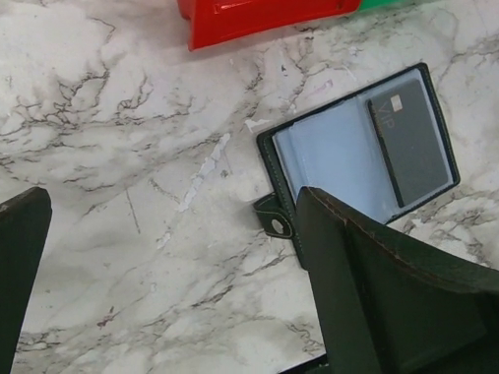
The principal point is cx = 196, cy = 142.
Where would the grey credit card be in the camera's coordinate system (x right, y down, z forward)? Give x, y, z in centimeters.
(15.2, -2.6, 31.7)
